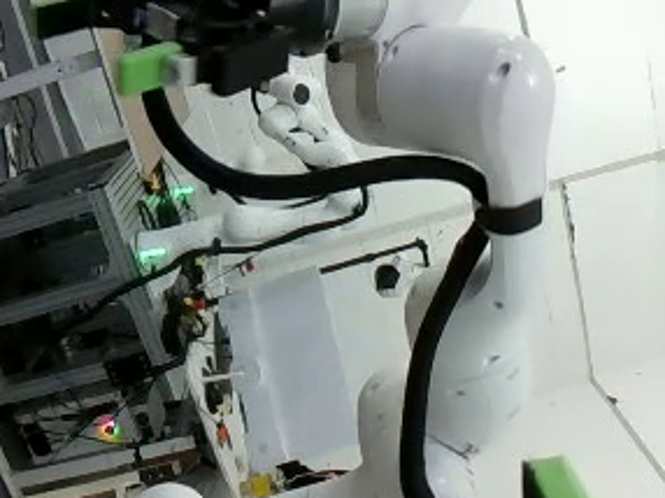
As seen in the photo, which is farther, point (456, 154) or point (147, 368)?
point (147, 368)

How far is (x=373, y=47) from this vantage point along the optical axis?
0.602 metres

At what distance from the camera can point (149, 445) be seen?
282.4 cm

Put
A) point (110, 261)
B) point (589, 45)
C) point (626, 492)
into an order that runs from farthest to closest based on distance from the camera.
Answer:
point (589, 45) > point (626, 492) > point (110, 261)

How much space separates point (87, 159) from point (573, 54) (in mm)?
2654

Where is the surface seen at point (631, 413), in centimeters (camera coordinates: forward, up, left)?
(452.1, -91.2, -169.7)

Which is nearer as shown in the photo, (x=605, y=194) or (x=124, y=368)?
(x=124, y=368)

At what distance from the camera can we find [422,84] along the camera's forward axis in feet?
1.939

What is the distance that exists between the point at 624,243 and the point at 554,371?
873mm

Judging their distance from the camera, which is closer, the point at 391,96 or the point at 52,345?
the point at 391,96

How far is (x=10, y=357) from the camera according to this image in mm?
2718

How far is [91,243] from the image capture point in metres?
2.591

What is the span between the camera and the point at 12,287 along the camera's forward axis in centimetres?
263.2

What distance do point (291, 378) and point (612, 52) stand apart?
266.6 centimetres

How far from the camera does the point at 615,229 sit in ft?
15.062

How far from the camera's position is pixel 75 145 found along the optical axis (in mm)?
3935

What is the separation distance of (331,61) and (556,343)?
4.439 m

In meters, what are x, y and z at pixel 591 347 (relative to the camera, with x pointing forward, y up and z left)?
(4.835, -0.576, -1.542)

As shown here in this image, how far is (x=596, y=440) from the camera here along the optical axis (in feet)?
14.493

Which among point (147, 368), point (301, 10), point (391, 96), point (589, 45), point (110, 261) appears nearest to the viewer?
point (301, 10)

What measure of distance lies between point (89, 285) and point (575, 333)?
3174 mm

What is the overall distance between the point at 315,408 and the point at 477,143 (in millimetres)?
2274

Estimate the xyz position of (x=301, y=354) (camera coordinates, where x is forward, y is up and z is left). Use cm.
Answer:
(273.1, -34.3, 10.0)
